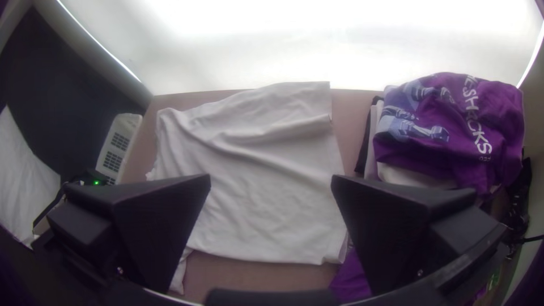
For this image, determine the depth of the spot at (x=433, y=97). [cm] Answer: About 21.1 centimeters.
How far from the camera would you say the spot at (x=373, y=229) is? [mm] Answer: About 65 millimeters.
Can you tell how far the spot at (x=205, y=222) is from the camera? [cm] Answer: About 41.0 centimeters.
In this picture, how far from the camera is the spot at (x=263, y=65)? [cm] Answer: About 63.2 centimeters.
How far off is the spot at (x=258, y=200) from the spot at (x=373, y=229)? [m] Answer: About 0.356 meters.
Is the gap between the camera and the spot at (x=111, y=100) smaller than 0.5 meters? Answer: No.
